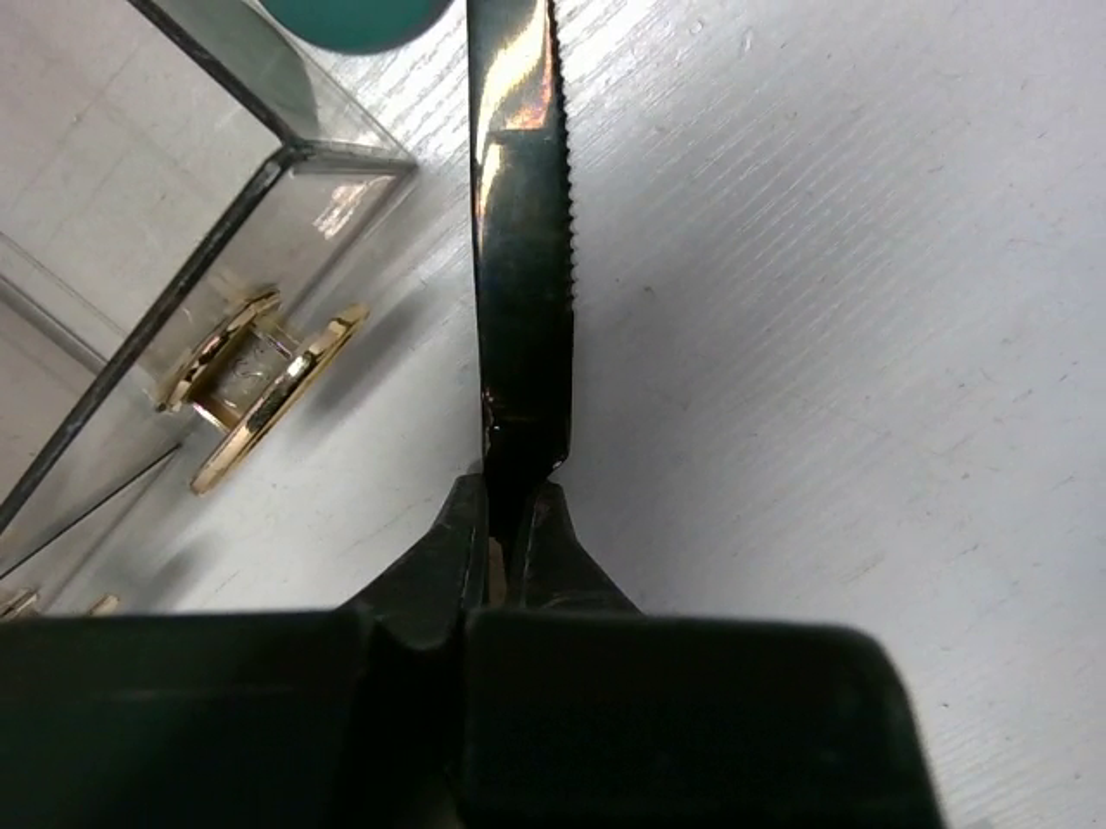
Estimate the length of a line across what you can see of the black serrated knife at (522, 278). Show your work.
Physical span: about 1.8 cm
Edge pixels: (476, 280), (571, 276)
Span in the image = sqrt((571 - 476)^2 + (280 - 276)^2) = 95 px
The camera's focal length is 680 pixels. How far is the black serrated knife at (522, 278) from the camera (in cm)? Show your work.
Distance from the camera = focal length * physical span / span in the image = 680 * 1.8 / 95 = 12.9 cm
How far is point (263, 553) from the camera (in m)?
0.159
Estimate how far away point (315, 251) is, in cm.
11.5
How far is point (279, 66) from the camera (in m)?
0.096
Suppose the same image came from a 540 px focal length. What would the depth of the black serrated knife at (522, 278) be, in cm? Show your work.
Distance from the camera = focal length * physical span / span in the image = 540 * 1.8 / 95 = 10.2 cm
